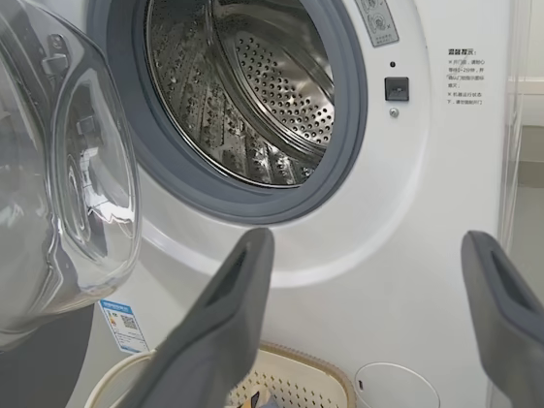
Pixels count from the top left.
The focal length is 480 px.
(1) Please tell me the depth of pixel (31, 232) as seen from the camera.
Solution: 34.3 centimetres
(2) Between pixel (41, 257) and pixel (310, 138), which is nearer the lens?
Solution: pixel (41, 257)
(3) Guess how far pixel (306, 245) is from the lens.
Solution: 55.0 centimetres
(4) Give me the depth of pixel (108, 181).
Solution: 40.7 centimetres
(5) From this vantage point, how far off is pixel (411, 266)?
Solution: 46.9 centimetres
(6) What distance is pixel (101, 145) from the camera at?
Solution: 40.9 centimetres
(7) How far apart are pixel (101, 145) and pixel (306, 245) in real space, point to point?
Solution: 24.5 centimetres
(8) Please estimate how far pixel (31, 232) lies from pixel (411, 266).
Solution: 32.3 centimetres
